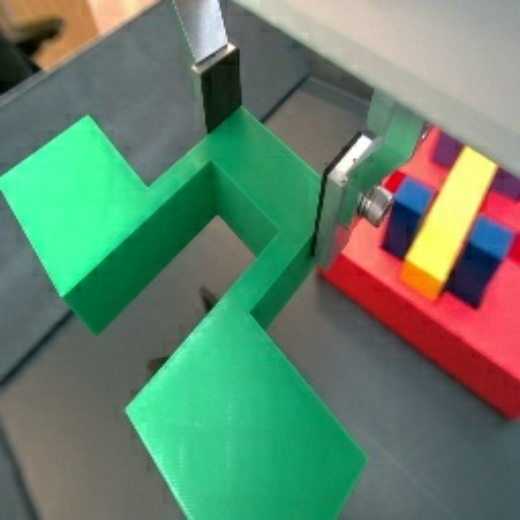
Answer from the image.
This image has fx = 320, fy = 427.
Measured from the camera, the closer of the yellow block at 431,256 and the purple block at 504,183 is the yellow block.
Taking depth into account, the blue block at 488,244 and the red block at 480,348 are 0.073 m apart.
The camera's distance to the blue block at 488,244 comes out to 0.275 m.
